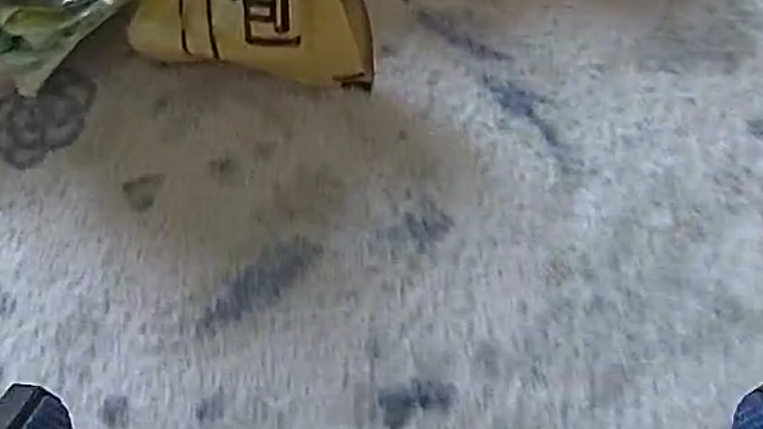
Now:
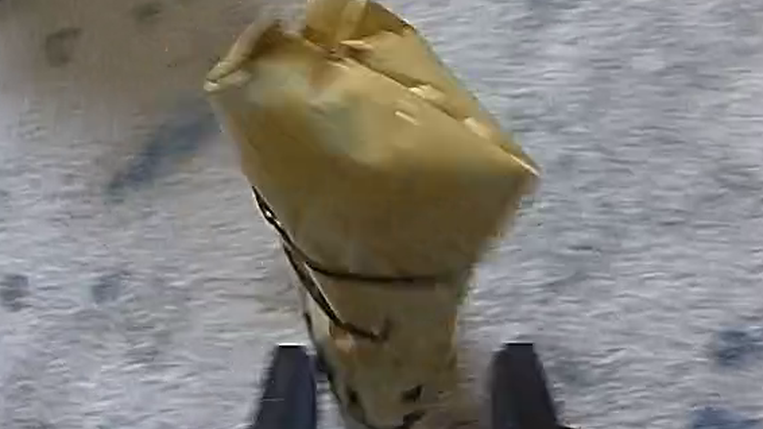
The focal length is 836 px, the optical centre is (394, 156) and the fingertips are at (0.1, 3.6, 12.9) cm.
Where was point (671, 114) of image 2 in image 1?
[678, 261]
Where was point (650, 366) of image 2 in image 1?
out of view
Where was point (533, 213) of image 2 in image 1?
[574, 344]
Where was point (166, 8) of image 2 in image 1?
[241, 163]
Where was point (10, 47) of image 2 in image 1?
[87, 189]
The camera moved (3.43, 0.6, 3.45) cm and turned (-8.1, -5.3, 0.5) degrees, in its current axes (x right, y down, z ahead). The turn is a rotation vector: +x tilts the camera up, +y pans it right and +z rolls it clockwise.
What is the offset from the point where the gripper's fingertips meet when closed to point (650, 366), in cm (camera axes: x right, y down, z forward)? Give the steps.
Match in image 1: out of view, so can't triangulate
Depth by eye ≈ 13.8 cm
Right of the camera ≈ 4.5 cm
Down from the camera ≈ 3.7 cm
From the fingertips = (right, down, depth) − fingertips = (4.5, 3.7, 13.8) − (0.1, 3.6, 12.9) = (4.4, 0.1, 0.9) cm
Between the fingers? maybe
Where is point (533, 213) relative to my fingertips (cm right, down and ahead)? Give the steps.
Match in image 1: (574, 344)
Lens distortion: small
With the camera's turn undone = (574, 344) rotated by (8.1, 5.3, -0.5) degrees = (653, 224)
Parallax in x = 653 − 533 = 120 px
Pixels from centre = 653 − 394 = 259 px
Depth = (focal length × move right − pixels from centre × move ahead) / parallax = (836 × 3.43 − 259 × 3.45) / 120 = (2867.48 − 893.55) / 120 = 1973.93 / 120 = 16.4 cm
Right of the camera = (x − centre x) × depth / focal length = (533 − 394) × 16.4 / 836 = 2.7 cm
Down from the camera = (y − centre y) × depth / focal length = (213 − 156) × 16.4 / 836 = 1.1 cm
From the fingertips = (right, down, depth) − fingertips = (2.7, 1.1, 16.4) − (0.1, 3.6, 12.9) = (2.6, -2.5, 3.5) cm
Between the fingers? no
